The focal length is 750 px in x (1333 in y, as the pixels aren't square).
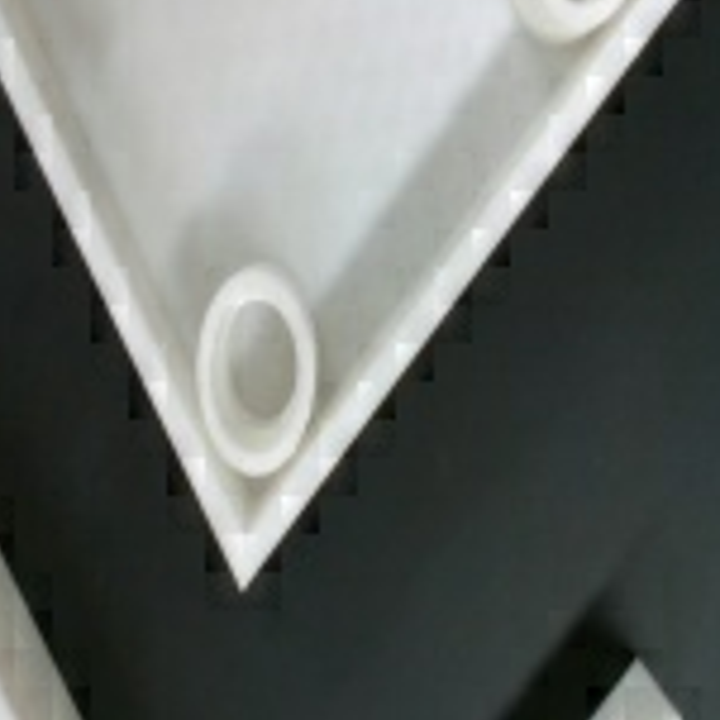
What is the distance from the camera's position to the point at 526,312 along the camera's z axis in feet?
0.793

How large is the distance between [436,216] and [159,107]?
86mm

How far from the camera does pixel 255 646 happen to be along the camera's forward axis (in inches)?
9.56

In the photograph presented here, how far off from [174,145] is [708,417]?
178mm

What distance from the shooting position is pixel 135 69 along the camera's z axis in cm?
22.9

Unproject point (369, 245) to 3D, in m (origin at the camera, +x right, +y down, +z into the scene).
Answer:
(0.003, -0.020, 0.235)

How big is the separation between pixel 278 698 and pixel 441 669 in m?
0.054

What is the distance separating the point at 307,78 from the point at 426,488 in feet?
0.268

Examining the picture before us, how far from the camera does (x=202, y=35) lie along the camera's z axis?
0.752 feet

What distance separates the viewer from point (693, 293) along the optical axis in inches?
9.62

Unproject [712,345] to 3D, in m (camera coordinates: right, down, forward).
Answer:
(0.115, -0.003, 0.246)

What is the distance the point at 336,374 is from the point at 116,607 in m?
0.082

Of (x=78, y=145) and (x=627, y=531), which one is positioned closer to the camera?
(x=78, y=145)

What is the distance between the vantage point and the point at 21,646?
0.225 meters

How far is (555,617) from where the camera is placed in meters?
0.248

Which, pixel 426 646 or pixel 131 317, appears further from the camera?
pixel 426 646

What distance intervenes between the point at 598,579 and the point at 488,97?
9.6 centimetres

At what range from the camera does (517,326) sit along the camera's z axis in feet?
0.793

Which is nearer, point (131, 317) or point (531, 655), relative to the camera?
point (131, 317)

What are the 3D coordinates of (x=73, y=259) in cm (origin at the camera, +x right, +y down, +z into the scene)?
(-8.8, -1.7, 23.4)

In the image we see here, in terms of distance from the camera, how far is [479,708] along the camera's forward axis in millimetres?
248
